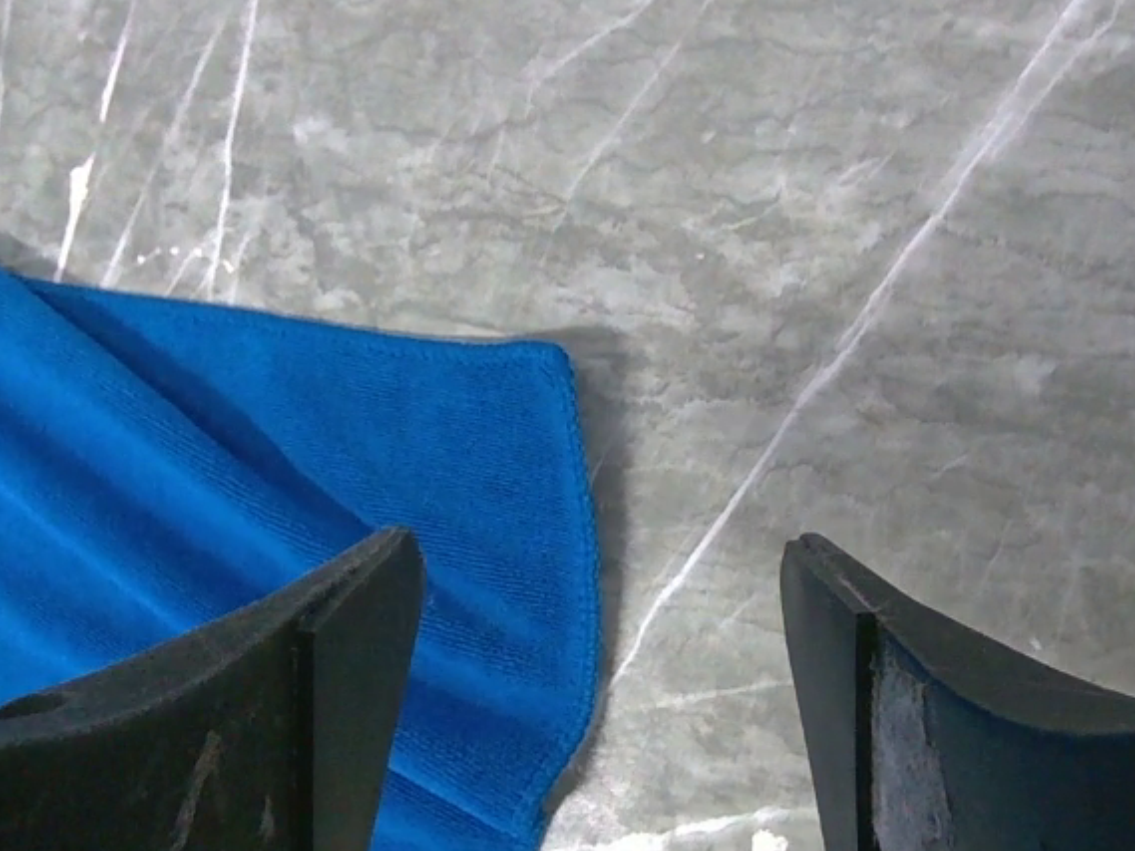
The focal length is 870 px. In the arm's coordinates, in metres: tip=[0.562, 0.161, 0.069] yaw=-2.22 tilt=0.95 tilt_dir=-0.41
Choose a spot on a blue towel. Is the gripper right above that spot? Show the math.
Blue towel: at (74, 461)
Going straight down, the gripper lands at: (688, 532)
Gap right in the image ~ -0.190 m
Gap up in the image ~ 0.018 m
Image right, in the arm's axes = (cos(yaw), sin(yaw)) = (cos(-2.22), sin(-2.22)) = (-0.605, -0.797)
Image up, in the arm's axes = (-sin(yaw), cos(yaw)) = (0.797, -0.605)
Move = gap right * image right + gap up * image up = -0.190 * (-0.605, -0.797) + 0.018 * (0.797, -0.605) = (0.129, 0.141) m
Goal = tip + move = (0.562, 0.161) + (0.129, 0.141) = (0.691, 0.302) m
Length of the move = sqrt(0.129**2 + 0.141**2) = 0.191 m
Lined up (within 0.02 m)? 0.191 >= 0.02, so no
